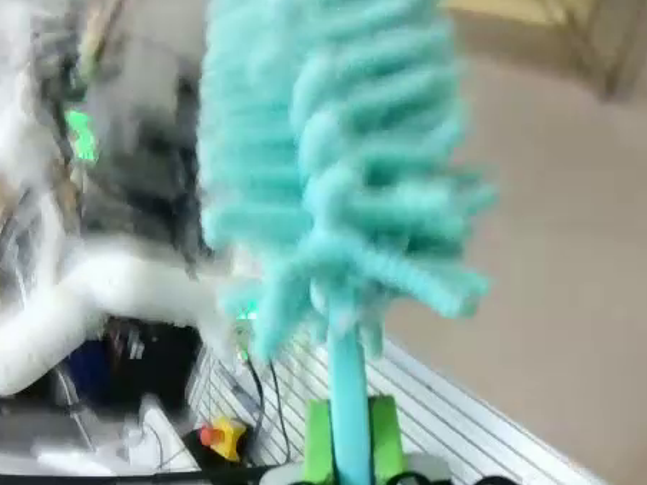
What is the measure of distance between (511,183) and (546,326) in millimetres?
181

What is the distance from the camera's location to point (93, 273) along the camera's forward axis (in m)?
0.857

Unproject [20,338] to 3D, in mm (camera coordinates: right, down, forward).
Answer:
(-504, 152, 745)

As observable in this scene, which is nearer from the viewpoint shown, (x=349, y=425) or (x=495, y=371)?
(x=349, y=425)

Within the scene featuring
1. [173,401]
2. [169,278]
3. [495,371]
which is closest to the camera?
[495,371]

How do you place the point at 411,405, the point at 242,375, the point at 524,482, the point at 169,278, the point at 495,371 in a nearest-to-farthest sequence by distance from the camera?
1. the point at 495,371
2. the point at 524,482
3. the point at 411,405
4. the point at 169,278
5. the point at 242,375

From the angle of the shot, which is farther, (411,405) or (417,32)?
(411,405)

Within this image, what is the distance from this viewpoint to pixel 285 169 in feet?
0.389

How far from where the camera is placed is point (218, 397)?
1157 millimetres

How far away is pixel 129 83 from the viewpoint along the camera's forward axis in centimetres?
304.7

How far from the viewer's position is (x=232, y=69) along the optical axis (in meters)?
0.125

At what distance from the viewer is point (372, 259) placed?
0.355 feet

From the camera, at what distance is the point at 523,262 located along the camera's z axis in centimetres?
57.3

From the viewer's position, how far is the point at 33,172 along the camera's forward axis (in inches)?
34.77

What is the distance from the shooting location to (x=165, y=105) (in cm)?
325.0

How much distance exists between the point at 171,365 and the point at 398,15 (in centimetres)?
246.7

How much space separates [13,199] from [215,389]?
2.058 ft

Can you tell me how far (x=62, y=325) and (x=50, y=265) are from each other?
0.138m

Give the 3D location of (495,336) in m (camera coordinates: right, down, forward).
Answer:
(0.203, 0.110, 0.578)

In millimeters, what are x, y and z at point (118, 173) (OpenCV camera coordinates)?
(-966, -330, 2289)

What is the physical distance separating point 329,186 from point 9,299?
93.6 cm

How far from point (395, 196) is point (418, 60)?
0.113 feet

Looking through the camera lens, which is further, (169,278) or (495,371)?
(169,278)
